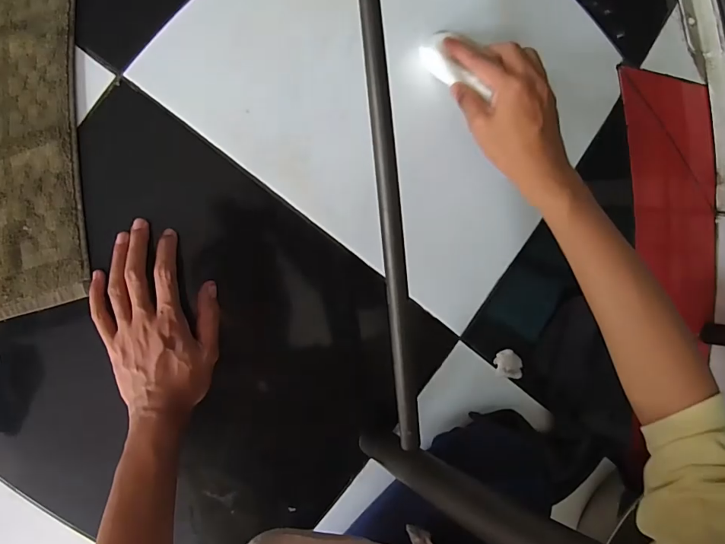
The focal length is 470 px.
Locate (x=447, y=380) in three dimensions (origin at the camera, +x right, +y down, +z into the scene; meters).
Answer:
(0.084, 0.108, 0.453)

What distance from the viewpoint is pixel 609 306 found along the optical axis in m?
0.311

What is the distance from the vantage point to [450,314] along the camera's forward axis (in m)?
0.450

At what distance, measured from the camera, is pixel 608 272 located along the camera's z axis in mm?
310

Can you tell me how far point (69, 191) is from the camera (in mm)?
336

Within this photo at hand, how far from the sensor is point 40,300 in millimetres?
340

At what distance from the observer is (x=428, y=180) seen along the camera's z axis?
0.429m

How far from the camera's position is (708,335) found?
570mm

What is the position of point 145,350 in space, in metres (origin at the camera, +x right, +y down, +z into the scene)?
(-0.174, 0.060, 0.342)

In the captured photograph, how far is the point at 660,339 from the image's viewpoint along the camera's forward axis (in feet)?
0.934

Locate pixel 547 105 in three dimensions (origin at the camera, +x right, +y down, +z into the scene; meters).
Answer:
(0.142, -0.131, 0.328)

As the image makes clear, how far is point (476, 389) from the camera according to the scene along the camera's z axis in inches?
18.01
